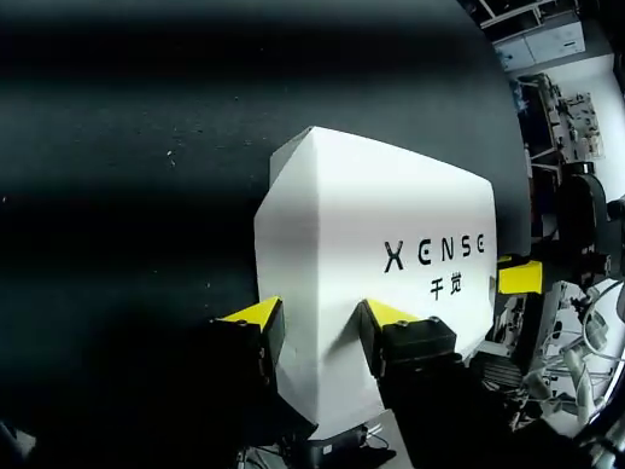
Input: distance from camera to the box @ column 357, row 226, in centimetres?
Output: Estimated at 10.4 cm.
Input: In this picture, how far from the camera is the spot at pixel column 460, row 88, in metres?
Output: It's 0.256 m away.
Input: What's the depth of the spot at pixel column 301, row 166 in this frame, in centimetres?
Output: The camera is 9.9 cm from the spot at pixel column 301, row 166.
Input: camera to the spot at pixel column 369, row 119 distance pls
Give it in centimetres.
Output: Its depth is about 16.5 cm.
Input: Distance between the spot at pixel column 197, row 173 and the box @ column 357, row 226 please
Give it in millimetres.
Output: I'd say 77 mm.
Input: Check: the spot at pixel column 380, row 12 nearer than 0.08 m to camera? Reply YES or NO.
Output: NO
